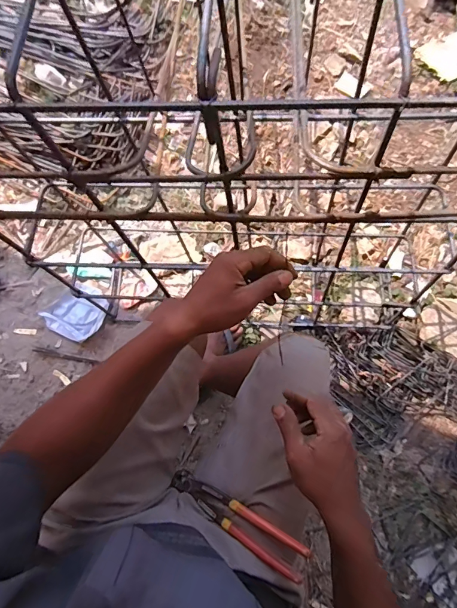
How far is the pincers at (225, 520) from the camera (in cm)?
55.4
